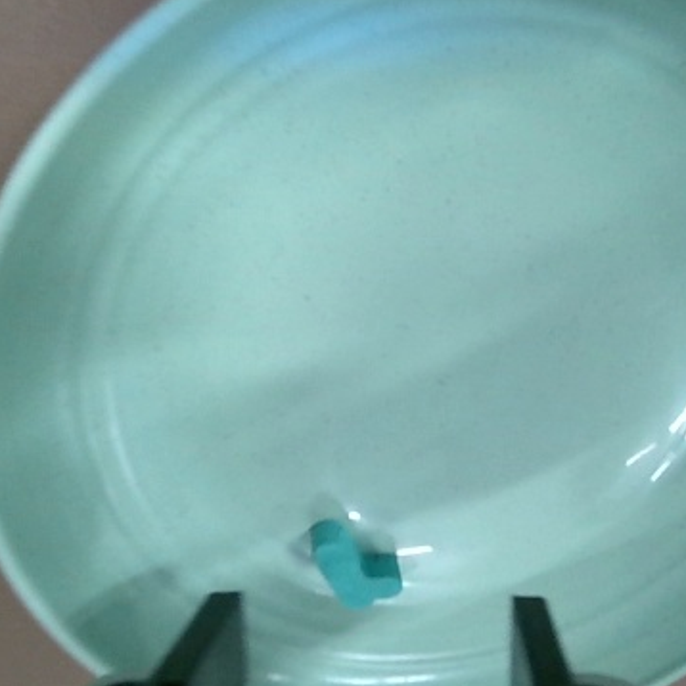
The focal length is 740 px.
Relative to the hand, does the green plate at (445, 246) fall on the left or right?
Right.
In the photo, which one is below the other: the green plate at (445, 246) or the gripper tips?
The gripper tips.
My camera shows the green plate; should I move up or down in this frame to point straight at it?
Up.
